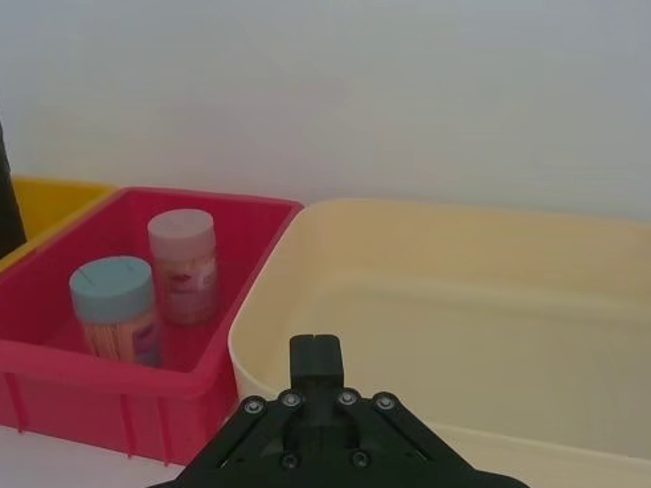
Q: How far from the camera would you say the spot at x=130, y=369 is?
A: About 26.4 cm.
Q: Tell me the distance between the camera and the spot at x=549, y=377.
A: About 38.0 cm.
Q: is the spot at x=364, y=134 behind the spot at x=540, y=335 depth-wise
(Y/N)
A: Y.
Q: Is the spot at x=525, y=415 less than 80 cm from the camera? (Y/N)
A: Y.
